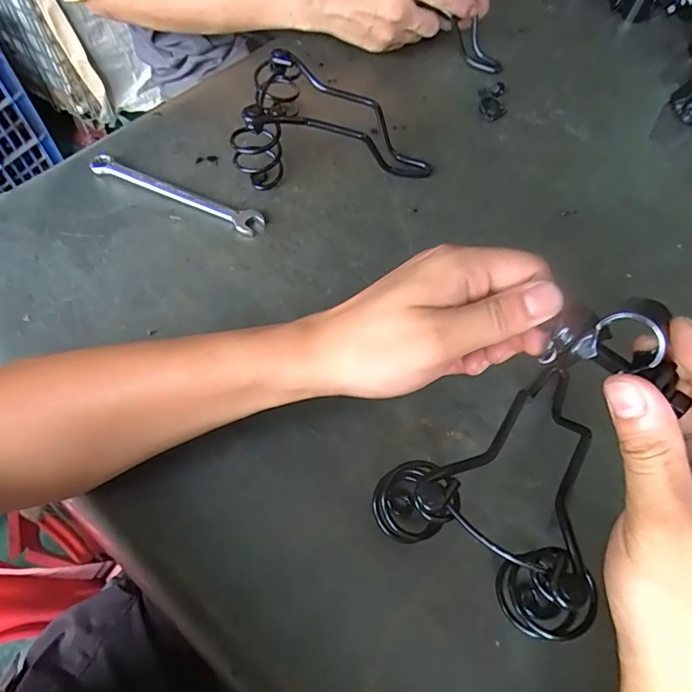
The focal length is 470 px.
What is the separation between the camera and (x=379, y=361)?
225 millimetres

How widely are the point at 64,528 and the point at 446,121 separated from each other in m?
0.89

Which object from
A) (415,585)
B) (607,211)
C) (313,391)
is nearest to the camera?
(313,391)

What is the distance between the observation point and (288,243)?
408mm

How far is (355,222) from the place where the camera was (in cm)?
42.6

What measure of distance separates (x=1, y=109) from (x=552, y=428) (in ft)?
4.60

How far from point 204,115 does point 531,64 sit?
1.231 ft

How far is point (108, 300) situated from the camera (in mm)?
372

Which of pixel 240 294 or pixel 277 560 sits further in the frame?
pixel 240 294

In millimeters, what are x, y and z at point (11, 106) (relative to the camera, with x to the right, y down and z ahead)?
(-816, -584, 1139)

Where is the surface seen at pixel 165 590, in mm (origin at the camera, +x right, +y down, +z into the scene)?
(-110, 149, 285)

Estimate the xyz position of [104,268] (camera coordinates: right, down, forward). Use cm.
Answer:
(-20.0, -6.4, 38.8)

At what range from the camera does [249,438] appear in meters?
0.33

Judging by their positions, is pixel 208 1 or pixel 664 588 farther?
pixel 208 1

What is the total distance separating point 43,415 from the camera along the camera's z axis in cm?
25.4

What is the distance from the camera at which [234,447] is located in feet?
1.06

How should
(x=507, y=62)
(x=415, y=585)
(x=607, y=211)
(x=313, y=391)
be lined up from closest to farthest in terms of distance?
1. (x=313, y=391)
2. (x=415, y=585)
3. (x=607, y=211)
4. (x=507, y=62)

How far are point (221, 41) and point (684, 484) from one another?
2.259 ft

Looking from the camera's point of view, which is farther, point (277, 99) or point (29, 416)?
point (277, 99)

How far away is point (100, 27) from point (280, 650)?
1347mm

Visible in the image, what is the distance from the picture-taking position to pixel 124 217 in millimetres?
411

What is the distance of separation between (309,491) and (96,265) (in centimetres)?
25.6

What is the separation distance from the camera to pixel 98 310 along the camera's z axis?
368 mm
